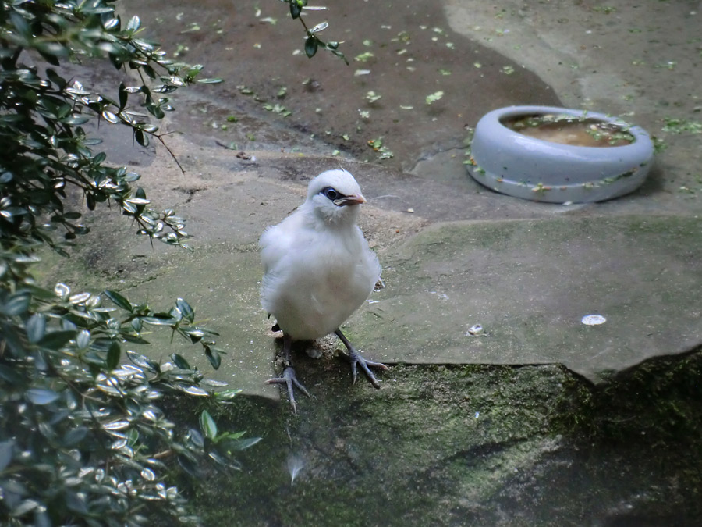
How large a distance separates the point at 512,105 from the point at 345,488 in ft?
18.2

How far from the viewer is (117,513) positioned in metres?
1.60

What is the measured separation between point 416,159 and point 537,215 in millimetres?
1861

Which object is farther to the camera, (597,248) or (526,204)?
(526,204)

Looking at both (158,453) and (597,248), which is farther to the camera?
(597,248)

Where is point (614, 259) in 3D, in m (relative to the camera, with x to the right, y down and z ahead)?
(1.70, -0.03, 4.30)

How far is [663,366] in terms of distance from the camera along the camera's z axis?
3418 millimetres

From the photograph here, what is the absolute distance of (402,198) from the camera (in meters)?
5.88

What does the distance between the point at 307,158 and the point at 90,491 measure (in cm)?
529

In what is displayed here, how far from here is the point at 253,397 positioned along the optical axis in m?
3.24

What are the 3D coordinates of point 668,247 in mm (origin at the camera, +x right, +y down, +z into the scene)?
(2078, -107, 4352)

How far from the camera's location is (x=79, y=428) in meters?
1.50

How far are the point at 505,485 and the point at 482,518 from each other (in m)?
0.20

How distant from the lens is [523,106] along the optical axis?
7109 mm

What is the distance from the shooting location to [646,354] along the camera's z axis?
11.3 ft

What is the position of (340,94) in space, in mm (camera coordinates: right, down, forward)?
(-124, -2000, 7863)

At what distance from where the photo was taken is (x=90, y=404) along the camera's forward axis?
1634 millimetres

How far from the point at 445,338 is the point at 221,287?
1.46m

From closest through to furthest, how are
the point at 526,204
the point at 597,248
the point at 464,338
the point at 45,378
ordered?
the point at 45,378
the point at 464,338
the point at 597,248
the point at 526,204

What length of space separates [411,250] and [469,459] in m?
1.71

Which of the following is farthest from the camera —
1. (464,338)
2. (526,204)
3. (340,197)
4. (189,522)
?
(526,204)

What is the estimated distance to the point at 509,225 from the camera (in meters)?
4.81
